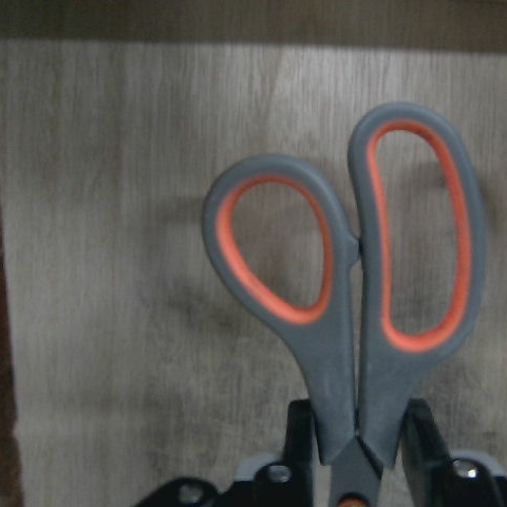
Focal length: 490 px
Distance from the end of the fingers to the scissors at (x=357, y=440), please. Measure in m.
0.019

